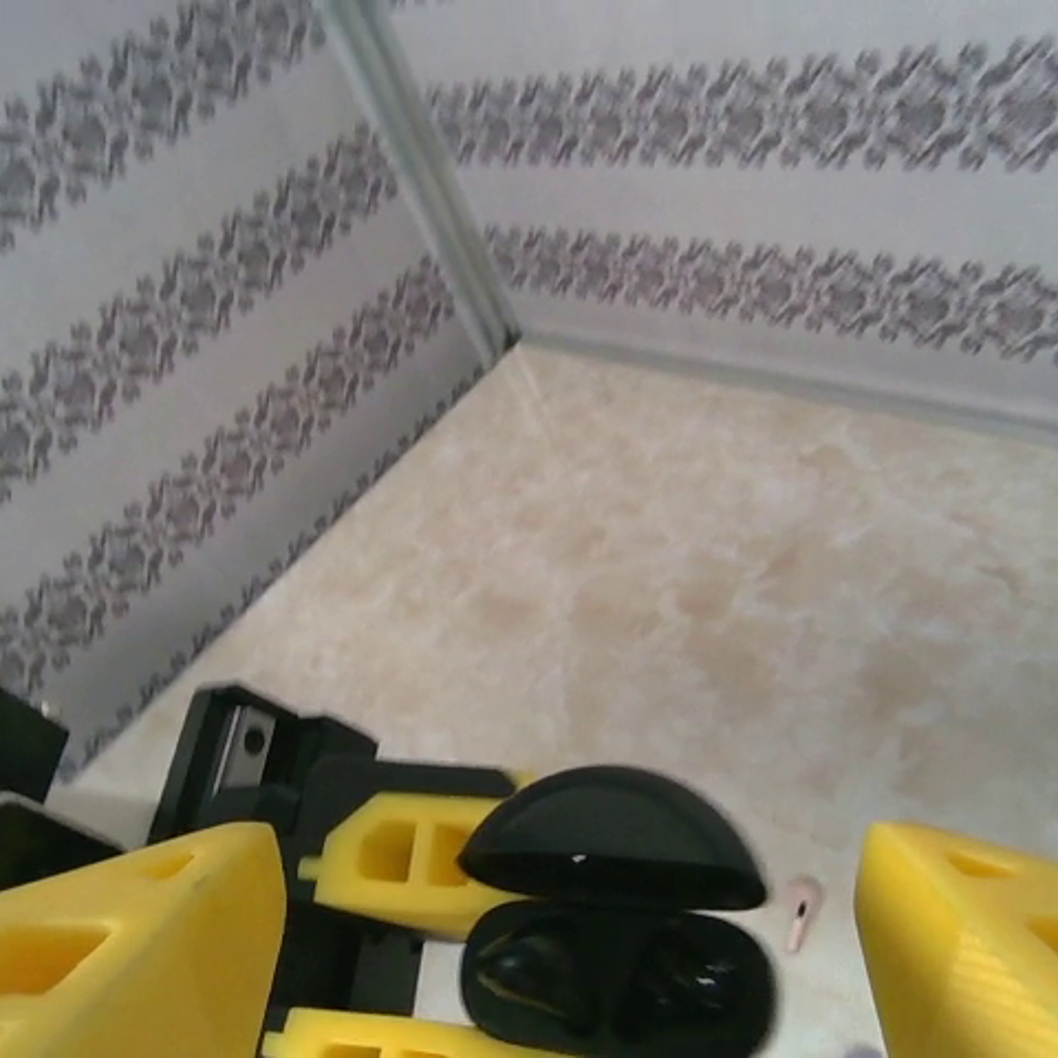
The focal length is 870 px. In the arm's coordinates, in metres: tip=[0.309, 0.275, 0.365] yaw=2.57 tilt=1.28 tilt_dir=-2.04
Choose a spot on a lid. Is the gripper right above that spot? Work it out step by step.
Lid: at (605, 832)
Spot straight below the gripper: (678, 1013)
Gap right in the picture ~ -0.004 m
Gap up in the picture ~ 0.019 m
Picture right, in the arm's axes = (cos(yaw), sin(yaw)) = (cos(2.57), sin(2.57)) = (-0.841, 0.541)
Picture up, in the arm's axes = (-sin(yaw), cos(yaw)) = (-0.541, -0.841)
Move = gap right * picture right + gap up * picture up = -0.004 * (-0.841, 0.541) + 0.019 * (-0.541, -0.841) = (-0.007, -0.018) m
Target = tip + move = (0.309, 0.275) + (-0.007, -0.018) = (0.302, 0.257) m
Length of the move = sqrt((-0.007)**2 + (-0.018)**2) = 0.019 m
Lined up (within 0.02 m)? 0.019 < 0.02, so yes
